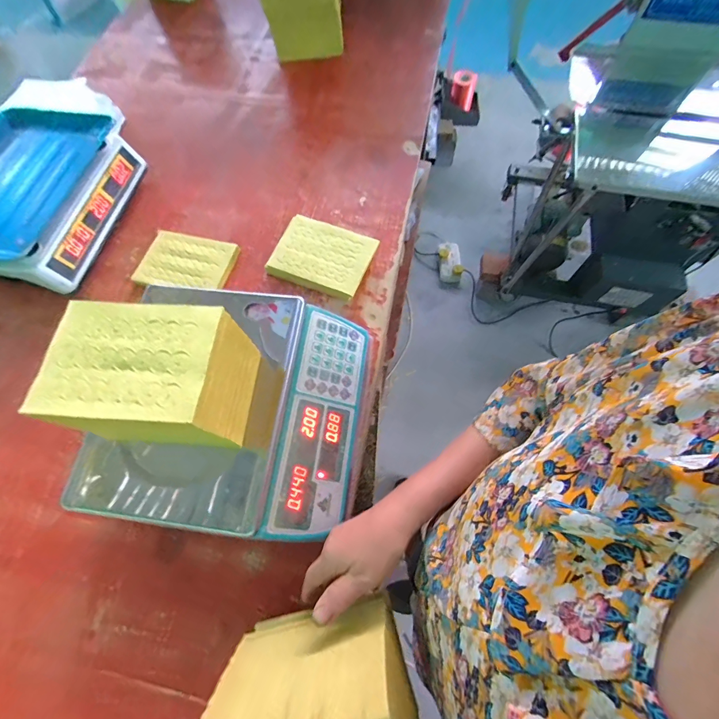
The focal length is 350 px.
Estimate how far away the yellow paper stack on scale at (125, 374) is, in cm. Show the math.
Opposite edges: (41, 365), (256, 379)
Actual size ≈ 23.7 cm
Size in the image = √((256 - 41)² + (379 - 365)²) = 215 px
Depth = focal length × actual size / size in the image = 350 × 23.7 / 215 = 38.6 cm
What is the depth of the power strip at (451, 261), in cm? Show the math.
Opposite edges: (450, 242), (451, 285)
Actual size ≈ 20.2 cm
Size in the image = √((451 - 450)² + (285 - 242)²) = 43 px
Depth = focal length × actual size / size in the image = 350 × 20.2 / 43 = 164.4 cm
